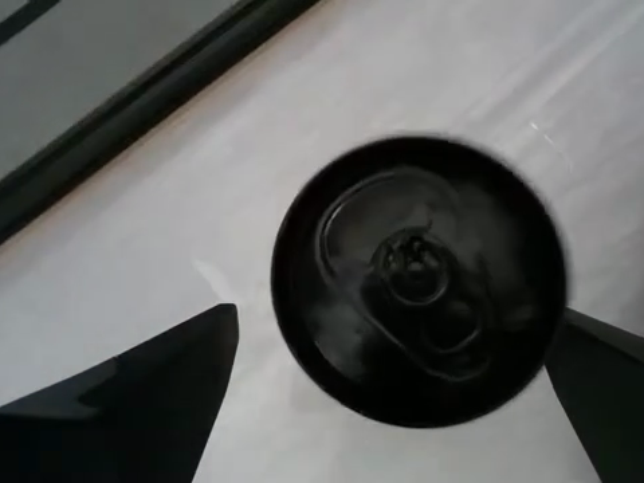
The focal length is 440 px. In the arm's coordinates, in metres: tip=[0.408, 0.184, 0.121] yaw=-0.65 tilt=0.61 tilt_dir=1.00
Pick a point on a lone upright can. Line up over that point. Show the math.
Lone upright can: pixel (419, 279)
Spot straight below the gripper: (385, 321)
Offset right in the picture ≈ 0.006 m
Offset up in the picture ≈ 0.004 m
Picture right, in the arm's axes = (cos(yaw), sin(yaw)) = (cos(-0.65), sin(-0.65)) = (0.796, -0.605)
Picture up, in the arm's axes = (-sin(yaw), cos(yaw)) = (0.605, 0.796)
Move = offset right × picture right + offset up × picture up = 0.006 × (0.796, -0.605) + 0.004 × (0.605, 0.796) = (0.007, 0.000) m
New position = tip + move = (0.408, 0.184) + (0.007, 0.000) = (0.415, 0.184) m
Distance to move = √(0.007² + 0.000²) = 0.007 m
Already lined up (within 0.02 m)? 0.007 < 0.02, so yes
